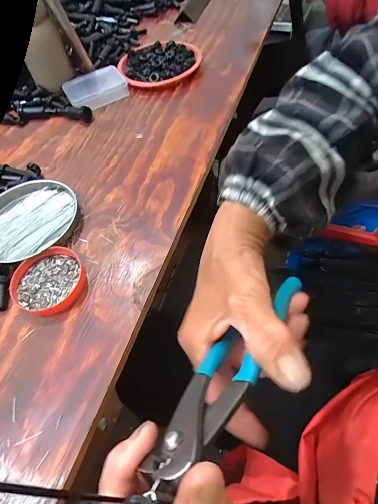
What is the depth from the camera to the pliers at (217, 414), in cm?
20.1
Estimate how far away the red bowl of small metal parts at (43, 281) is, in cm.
36.0
